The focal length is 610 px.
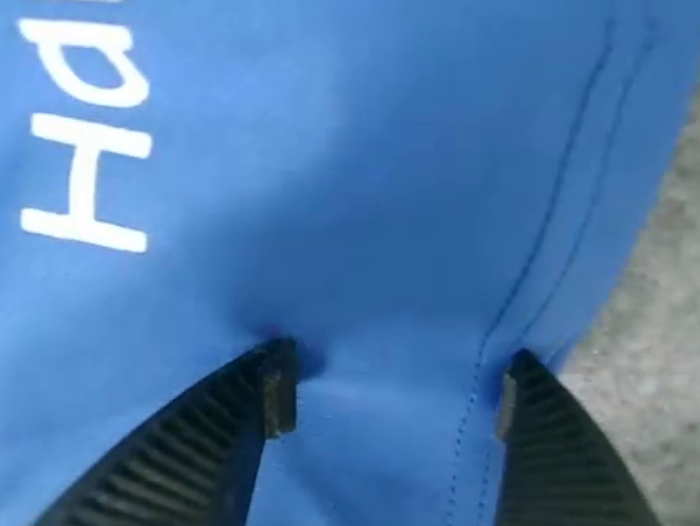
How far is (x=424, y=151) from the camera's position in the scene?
10.4cm

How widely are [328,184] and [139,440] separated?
0.171ft

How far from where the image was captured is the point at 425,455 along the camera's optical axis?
13.4cm

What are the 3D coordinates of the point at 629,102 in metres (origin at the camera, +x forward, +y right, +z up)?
(0.096, 0.043, 0.025)

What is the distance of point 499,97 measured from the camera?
0.099 metres

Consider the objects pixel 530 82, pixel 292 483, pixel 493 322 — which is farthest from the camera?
pixel 292 483

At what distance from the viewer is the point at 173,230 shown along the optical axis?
0.116 m

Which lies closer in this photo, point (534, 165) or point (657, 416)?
point (534, 165)

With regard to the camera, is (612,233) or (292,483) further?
(292,483)

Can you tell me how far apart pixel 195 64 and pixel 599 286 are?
8.1cm

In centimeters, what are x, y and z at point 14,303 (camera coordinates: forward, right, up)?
(12.4, -6.8, -0.8)

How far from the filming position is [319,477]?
0.138 metres

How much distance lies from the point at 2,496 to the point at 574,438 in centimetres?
12.8

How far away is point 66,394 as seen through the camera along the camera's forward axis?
0.433ft

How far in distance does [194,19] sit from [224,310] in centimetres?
5.4

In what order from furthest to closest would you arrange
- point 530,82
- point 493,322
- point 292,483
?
point 292,483, point 493,322, point 530,82

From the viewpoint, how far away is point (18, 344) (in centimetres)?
12.8

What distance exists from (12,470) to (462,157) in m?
0.122

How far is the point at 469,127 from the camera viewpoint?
0.101m

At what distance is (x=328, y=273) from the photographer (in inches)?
4.61

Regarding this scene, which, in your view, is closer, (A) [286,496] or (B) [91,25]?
(B) [91,25]

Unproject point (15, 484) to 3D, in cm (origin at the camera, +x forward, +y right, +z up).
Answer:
(14.2, -7.8, -5.1)

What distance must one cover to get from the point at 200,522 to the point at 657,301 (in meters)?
0.088
